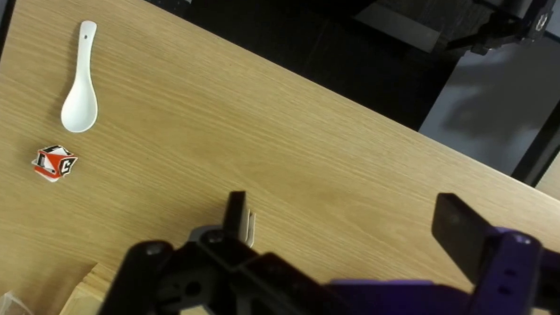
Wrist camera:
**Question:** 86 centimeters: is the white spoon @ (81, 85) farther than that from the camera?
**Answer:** no

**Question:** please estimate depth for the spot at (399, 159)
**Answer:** 48.6 centimeters

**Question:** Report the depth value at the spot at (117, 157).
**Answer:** 47.5 centimeters

